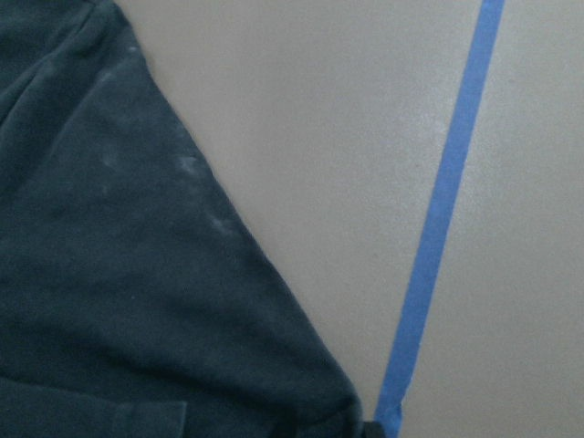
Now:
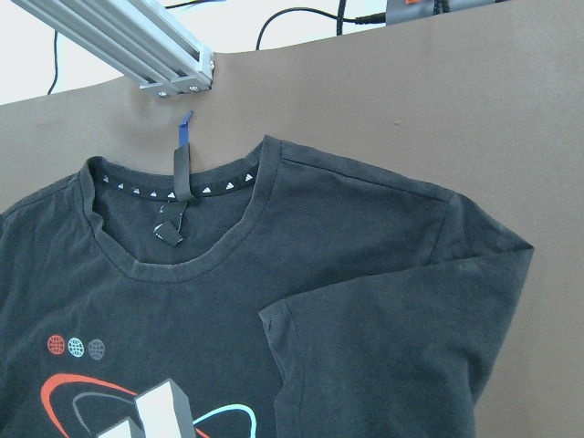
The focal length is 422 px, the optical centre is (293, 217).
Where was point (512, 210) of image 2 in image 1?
[174, 47]
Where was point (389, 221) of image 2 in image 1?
[32, 19]
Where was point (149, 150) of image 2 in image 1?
out of view
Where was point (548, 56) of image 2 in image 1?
out of view
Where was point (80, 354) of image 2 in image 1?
out of view
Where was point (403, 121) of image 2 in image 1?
out of view
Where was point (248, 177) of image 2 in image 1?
out of view
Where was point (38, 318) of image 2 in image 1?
out of view
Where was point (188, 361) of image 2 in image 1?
out of view
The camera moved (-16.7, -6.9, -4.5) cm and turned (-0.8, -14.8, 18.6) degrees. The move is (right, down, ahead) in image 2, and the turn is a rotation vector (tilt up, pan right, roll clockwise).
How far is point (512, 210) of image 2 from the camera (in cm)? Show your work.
In image 1: (174, 47)
Lens distortion: small
Without the rotation = (174, 47) rotated by (0.8, 14.8, -18.6) degrees = (238, 77)
Parallax in x = 238 − 512 = -274 px
Pixels from centre = 238 − 293 = -55 px
Depth = (focal length × move right − pixels from centre × move ahead) ÷ parallax = (422 × (-16.7) − (-55) × (-4.5)) ÷ (-274) = (-7047.4 − 247.5) ÷ (-274) = -7294.9 ÷ (-274) = 26.6 cm
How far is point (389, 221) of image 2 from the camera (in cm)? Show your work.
In image 1: (32, 19)
Lens distortion: small
Without the rotation = (32, 19) rotated by (0.8, 14.8, -18.6) degrees = (120, 103)
Parallax in x = 120 − 389 = -269 px
Pixels from centre = 120 − 293 = -173 px
Depth = (focal length × move right − pixels from centre × move ahead) ÷ parallax = (422 × (-16.7) − (-173) × (-4.5)) ÷ (-269) = (-7047.4 − 778.5) ÷ (-269) = -7825.9 ÷ (-269) = 29.1 cm
